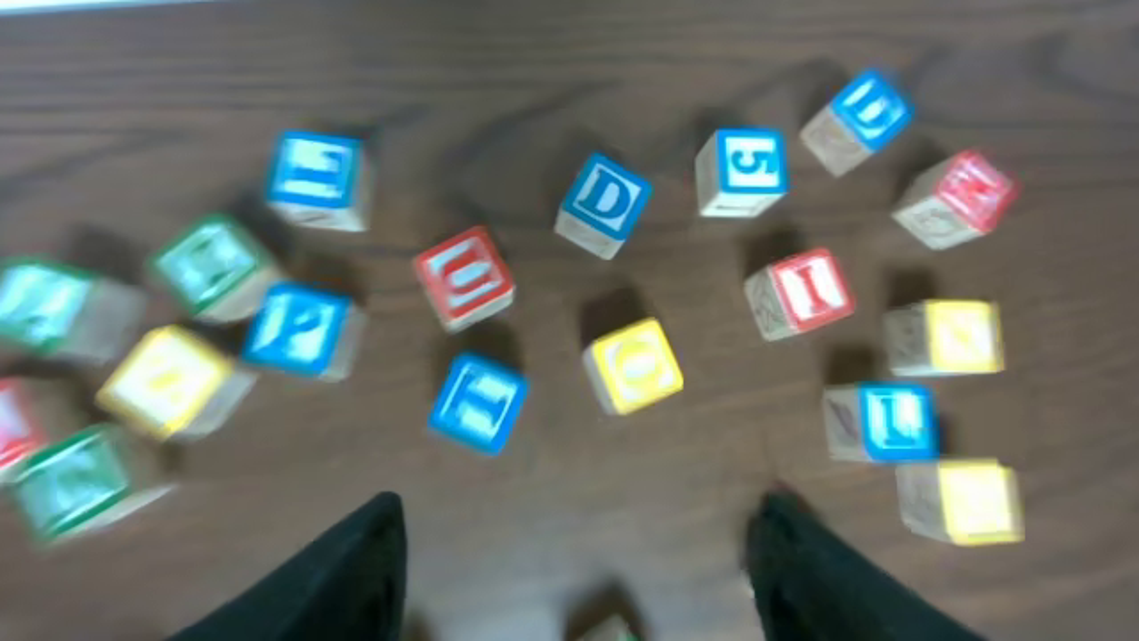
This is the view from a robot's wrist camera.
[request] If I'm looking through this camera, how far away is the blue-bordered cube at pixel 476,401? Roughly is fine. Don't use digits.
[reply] twenty-two centimetres
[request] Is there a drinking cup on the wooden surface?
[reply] No, there is no drinking cup on the wooden surface.
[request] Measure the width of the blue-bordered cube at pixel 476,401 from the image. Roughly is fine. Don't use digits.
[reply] three centimetres
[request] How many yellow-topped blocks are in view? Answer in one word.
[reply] Four
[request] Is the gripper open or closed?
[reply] The gripper is open.
